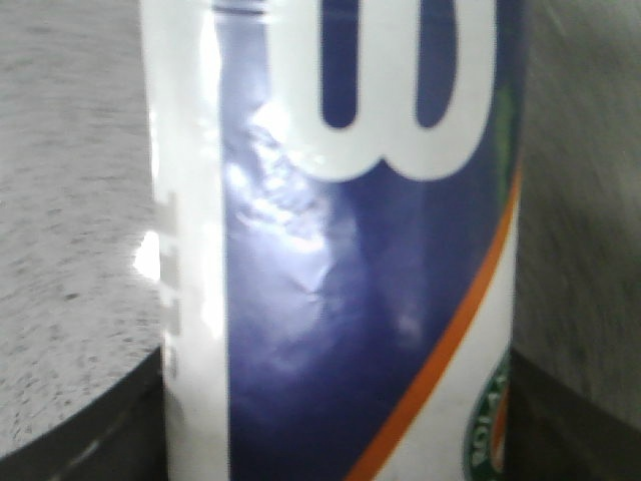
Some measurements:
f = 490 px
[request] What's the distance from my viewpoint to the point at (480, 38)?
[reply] 0.071 m
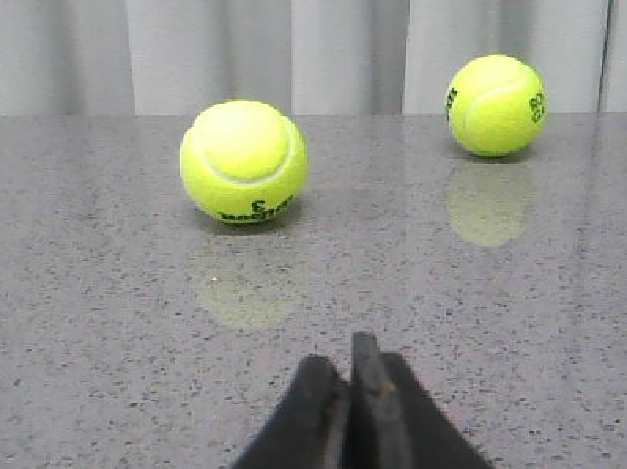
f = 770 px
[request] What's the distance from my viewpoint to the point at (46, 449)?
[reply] 0.264 m
